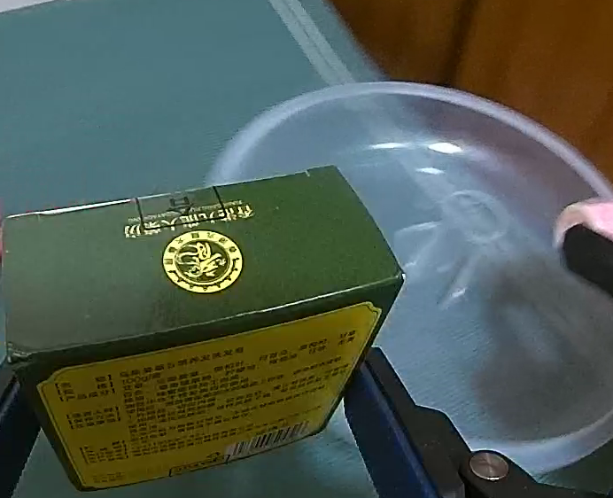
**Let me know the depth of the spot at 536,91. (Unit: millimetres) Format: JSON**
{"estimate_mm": 316}

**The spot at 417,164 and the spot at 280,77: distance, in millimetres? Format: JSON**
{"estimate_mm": 101}

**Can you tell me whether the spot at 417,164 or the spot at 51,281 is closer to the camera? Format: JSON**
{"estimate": "spot at 51,281"}

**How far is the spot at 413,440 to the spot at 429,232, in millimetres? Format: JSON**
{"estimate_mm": 202}

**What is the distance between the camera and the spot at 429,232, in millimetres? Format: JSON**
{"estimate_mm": 281}

